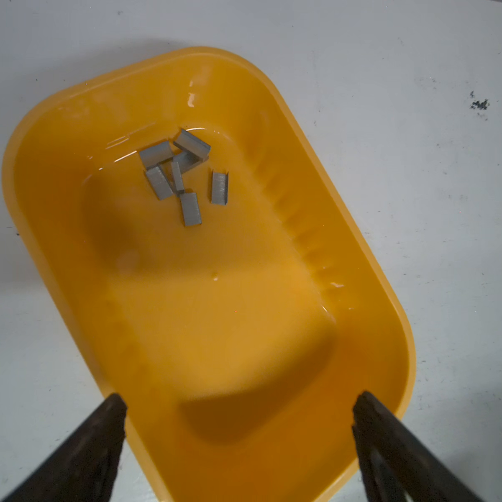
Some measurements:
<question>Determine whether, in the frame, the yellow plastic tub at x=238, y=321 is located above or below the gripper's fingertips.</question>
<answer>Above.</answer>
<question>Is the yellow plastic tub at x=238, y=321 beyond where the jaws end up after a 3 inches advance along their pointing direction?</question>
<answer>Yes.</answer>
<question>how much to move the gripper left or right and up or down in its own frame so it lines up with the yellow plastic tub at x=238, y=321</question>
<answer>0.1 inches right and 2.2 inches down.</answer>
